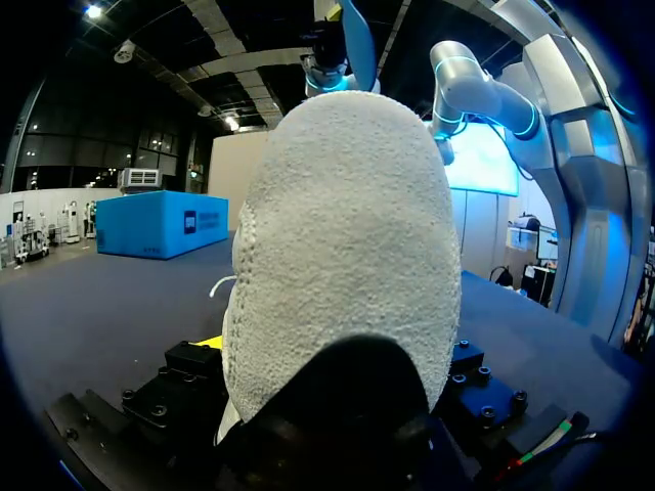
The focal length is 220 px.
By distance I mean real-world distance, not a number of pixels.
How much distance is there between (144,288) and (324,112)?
29.6 centimetres

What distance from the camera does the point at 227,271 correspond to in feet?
1.088

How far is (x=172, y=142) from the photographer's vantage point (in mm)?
4422

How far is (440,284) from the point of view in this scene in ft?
0.180

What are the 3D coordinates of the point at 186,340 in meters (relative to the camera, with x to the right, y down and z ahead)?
(-0.109, 0.071, 0.134)

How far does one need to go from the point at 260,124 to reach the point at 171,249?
6.447 metres

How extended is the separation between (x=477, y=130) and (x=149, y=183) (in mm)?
3930

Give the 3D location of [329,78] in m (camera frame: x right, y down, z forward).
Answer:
(0.008, -0.421, 0.406)

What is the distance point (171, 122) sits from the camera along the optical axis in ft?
13.561

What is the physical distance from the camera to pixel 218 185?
94.86 inches

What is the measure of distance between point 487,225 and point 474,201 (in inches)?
13.94

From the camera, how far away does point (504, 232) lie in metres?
2.146

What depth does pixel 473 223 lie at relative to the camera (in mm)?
2121

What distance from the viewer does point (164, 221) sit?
34.5 centimetres

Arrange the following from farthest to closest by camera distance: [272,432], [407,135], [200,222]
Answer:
[200,222], [407,135], [272,432]

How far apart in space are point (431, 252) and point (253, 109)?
659.3 cm

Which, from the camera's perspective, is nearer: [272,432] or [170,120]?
[272,432]

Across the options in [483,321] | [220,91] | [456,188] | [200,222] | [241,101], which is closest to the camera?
[483,321]

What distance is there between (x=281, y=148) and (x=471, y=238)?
2728mm

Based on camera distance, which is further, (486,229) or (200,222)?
(486,229)

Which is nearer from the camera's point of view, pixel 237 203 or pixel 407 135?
pixel 407 135

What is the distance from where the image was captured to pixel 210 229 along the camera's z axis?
1.854 feet

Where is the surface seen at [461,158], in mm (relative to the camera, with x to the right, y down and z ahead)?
(1196, -818, 1518)
